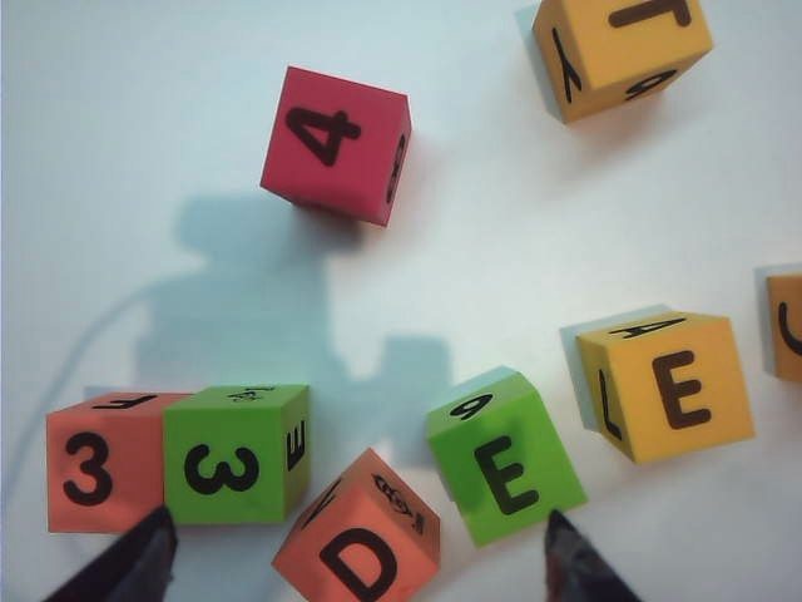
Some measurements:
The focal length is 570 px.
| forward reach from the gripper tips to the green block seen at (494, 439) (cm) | 11.4 |
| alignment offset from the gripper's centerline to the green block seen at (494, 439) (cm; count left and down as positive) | [-4.2, 8.4] |
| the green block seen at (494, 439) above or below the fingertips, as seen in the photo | above |
